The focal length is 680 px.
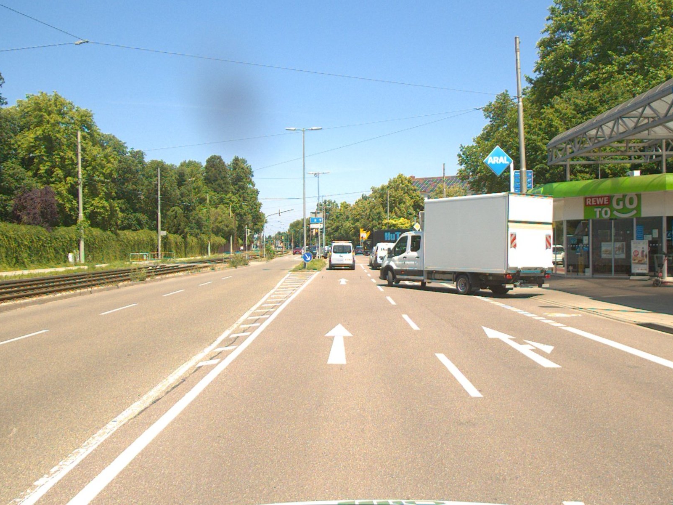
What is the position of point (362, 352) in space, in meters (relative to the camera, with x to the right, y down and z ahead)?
(0.39, 1.44, 10.24)

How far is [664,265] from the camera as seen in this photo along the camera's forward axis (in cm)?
2441

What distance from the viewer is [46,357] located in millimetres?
9997

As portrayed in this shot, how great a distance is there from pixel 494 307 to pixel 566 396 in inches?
443

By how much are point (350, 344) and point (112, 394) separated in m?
4.61

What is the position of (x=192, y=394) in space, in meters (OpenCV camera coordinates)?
(-1.52, 1.42, 7.22)

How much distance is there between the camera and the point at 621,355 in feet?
32.8

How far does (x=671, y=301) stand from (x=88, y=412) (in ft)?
53.0

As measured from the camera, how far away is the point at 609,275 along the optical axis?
28.4 meters

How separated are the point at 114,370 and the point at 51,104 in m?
60.3

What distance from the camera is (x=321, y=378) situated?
8127 mm

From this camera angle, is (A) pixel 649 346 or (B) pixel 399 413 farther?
(A) pixel 649 346

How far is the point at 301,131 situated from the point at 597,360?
116 feet

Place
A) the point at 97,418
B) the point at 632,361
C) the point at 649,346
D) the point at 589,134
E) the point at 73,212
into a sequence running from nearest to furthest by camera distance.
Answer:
the point at 97,418 < the point at 632,361 < the point at 649,346 < the point at 589,134 < the point at 73,212

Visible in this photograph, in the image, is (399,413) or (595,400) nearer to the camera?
(399,413)

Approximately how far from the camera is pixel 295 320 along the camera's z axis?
14683 millimetres

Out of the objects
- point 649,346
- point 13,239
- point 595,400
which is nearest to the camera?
point 595,400

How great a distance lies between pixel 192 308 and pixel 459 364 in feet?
33.1

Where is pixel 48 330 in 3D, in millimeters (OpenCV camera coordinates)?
(-5653, 1457, 13489)

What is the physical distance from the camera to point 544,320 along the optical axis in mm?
14948

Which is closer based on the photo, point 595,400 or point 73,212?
point 595,400

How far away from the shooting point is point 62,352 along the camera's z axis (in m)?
10.6

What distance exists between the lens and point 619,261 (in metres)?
33.6
